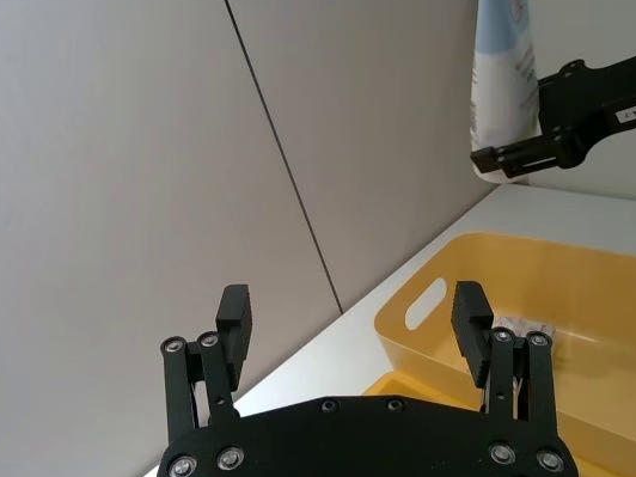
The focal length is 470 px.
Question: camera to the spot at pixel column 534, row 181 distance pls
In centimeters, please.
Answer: About 82.8 cm

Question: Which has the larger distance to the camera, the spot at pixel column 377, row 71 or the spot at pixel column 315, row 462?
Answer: The spot at pixel column 377, row 71

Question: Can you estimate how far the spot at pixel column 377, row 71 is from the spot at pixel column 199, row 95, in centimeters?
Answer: About 25.4 cm

